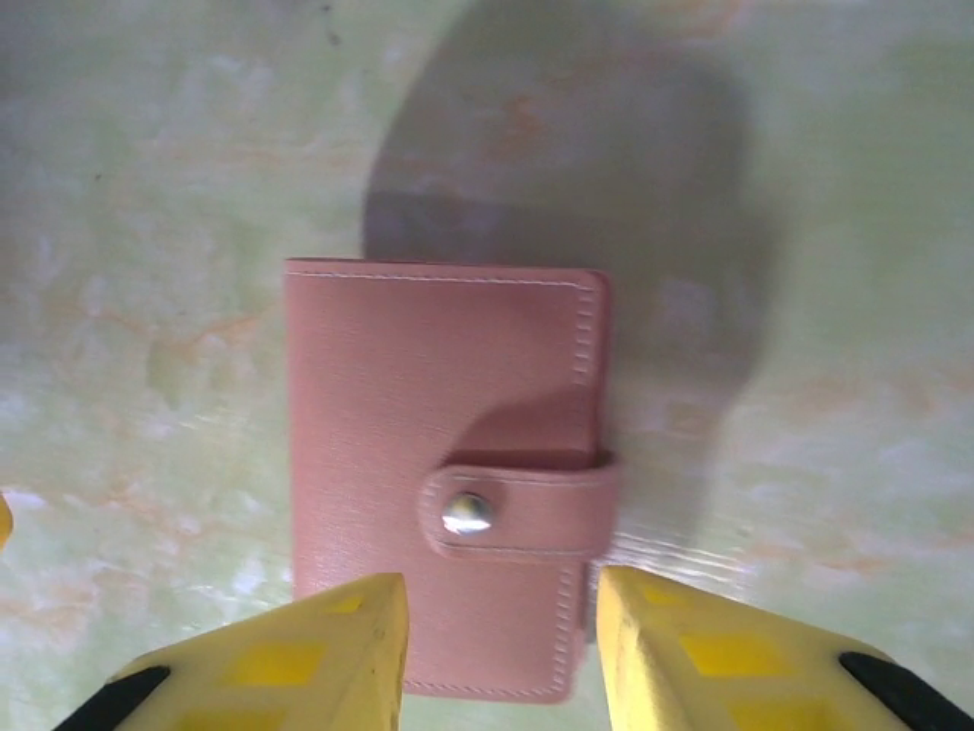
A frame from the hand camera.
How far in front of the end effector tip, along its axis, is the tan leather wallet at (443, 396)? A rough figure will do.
Roughly 0.05 m

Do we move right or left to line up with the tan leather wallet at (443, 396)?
Left

